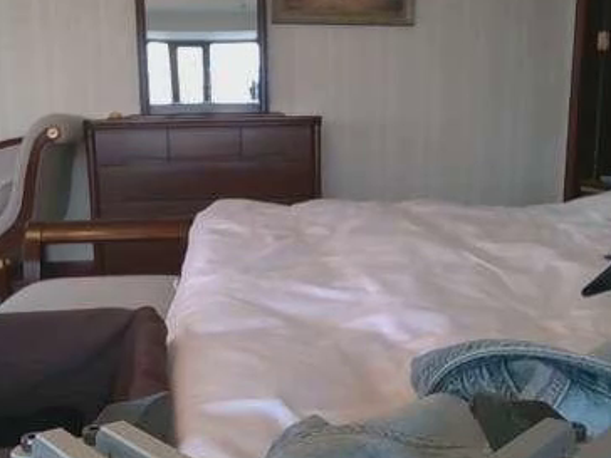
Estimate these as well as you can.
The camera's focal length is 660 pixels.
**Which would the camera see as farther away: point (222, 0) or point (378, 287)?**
Point (222, 0)

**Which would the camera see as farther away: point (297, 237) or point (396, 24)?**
Point (396, 24)

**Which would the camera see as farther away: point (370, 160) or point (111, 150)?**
Point (370, 160)

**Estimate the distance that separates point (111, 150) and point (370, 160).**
1.48 metres

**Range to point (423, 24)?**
3.80 metres

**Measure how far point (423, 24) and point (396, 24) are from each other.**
0.16 metres

